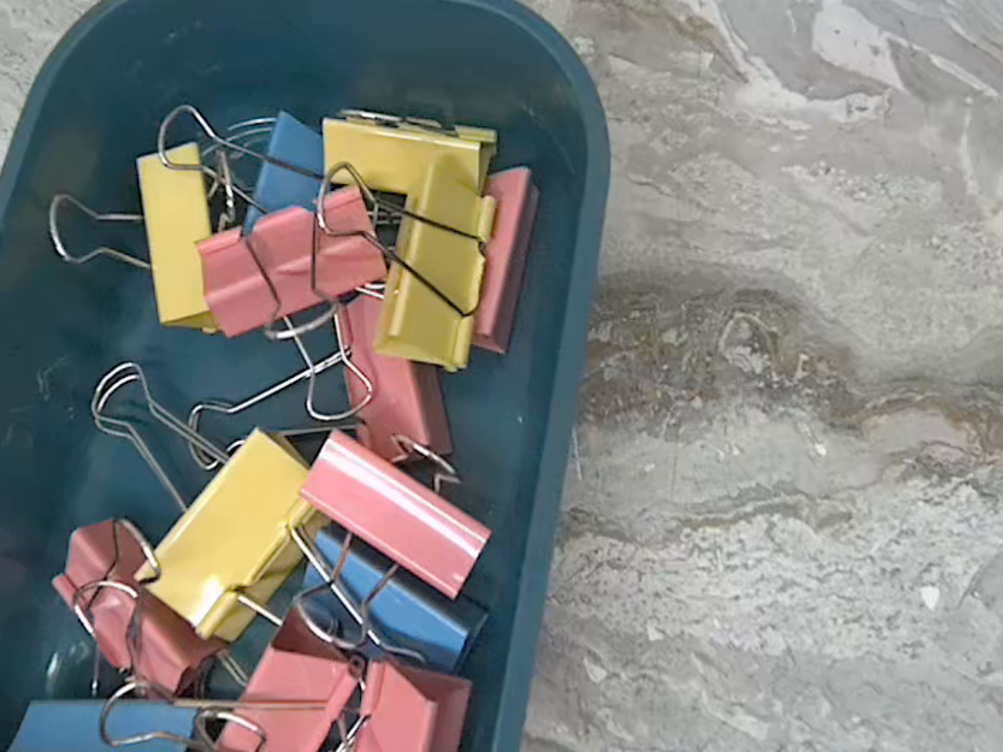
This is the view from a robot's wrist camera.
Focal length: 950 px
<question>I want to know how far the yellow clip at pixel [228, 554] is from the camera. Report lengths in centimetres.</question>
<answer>26.5</answer>
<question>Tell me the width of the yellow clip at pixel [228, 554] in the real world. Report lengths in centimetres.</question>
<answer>3.2</answer>
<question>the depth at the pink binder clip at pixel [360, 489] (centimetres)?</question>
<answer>25.9</answer>
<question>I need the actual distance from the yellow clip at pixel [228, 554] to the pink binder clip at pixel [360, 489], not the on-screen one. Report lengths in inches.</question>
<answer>1.7</answer>
